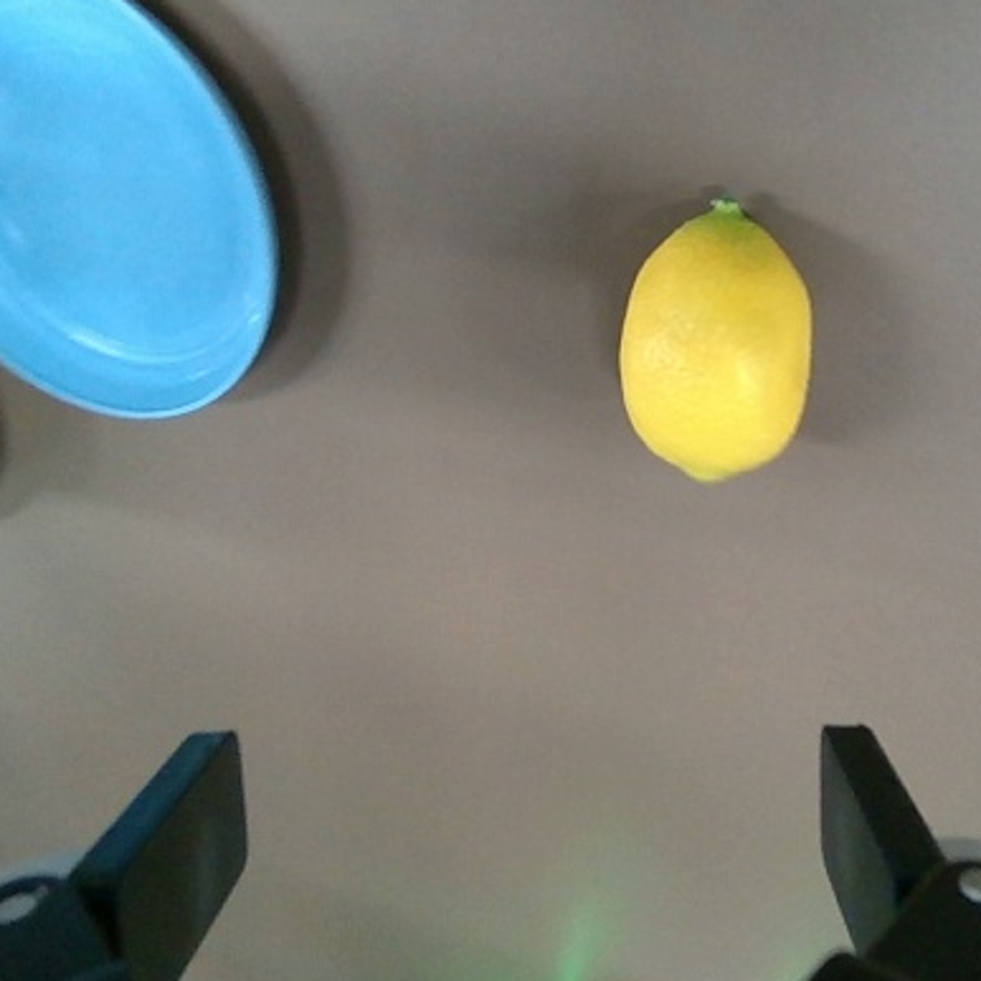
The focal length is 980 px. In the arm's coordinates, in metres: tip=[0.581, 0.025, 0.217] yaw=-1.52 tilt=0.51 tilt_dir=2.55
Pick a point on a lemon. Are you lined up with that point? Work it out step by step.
Lemon: pixel (721, 310)
Where the gripper would land: (724, 335)
Offset right in the picture ≈ -0.003 m
Offset up in the picture ≈ 0.005 m
Picture right, in the arm's axes = (cos(yaw), sin(yaw)) = (cos(-1.52), sin(-1.52)) = (0.051, -0.999)
Picture up, in the arm's axes = (-sin(yaw), cos(yaw)) = (0.999, 0.051)
Move = offset right × picture right + offset up × picture up = -0.003 × (0.051, -0.999) + 0.005 × (0.999, 0.051) = (0.005, 0.003) m
Goal = tip + move = (0.581, 0.025) + (0.005, 0.003) = (0.586, 0.028) m
Length of the move = √(0.005² + 0.003²) = 0.006 m
Lined up (within 0.02 m)? 0.006 < 0.02, so yes
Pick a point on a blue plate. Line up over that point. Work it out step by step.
Blue plate: pixel (62, 171)
Where the gripper would land: (724, 335)
Offset right in the picture ≈ -0.292 m
Offset up in the picture ≈ 0.010 m
Picture right, in the arm's axes = (cos(yaw), sin(yaw)) = (cos(-1.52), sin(-1.52)) = (0.051, -0.999)
Picture up, in the arm's axes = (-sin(yaw), cos(yaw)) = (0.999, 0.051)
Move = offset right × picture right + offset up × picture up = -0.292 × (0.051, -0.999) + 0.010 × (0.999, 0.051) = (-0.005, 0.292) m
Goal = tip + move = (0.581, 0.025) + (-0.005, 0.292) = (0.576, 0.317) m
Length of the move = √((-0.005)² + 0.292²) = 0.292 m
Lined up before moving (within 0.02 m)? 0.292 ≥ 0.02, so no
